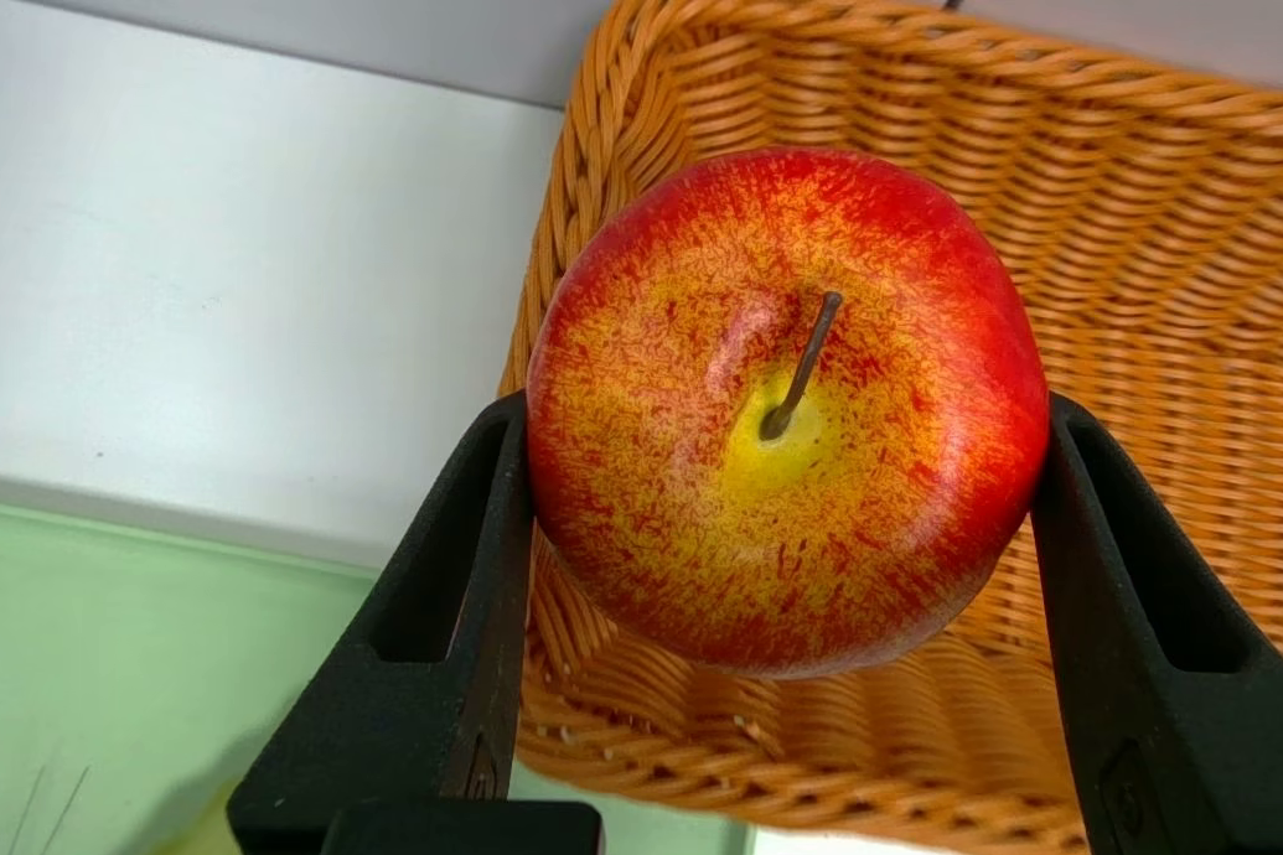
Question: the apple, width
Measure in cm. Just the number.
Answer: 6.8

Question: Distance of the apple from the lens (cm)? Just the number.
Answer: 9.8

